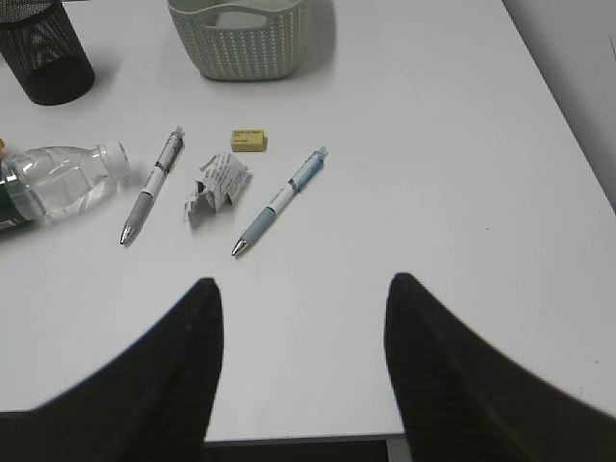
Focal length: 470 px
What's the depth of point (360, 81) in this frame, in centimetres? Around 53.1 centimetres.
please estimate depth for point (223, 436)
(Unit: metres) It's about 0.312 metres away.
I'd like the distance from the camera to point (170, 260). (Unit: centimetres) It's 39.8 centimetres away.
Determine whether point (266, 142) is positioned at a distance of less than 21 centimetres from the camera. nope
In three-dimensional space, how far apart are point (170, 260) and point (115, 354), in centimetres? Close to 8.5 centimetres.
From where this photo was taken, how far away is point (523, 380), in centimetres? Depth: 7.4 centimetres.
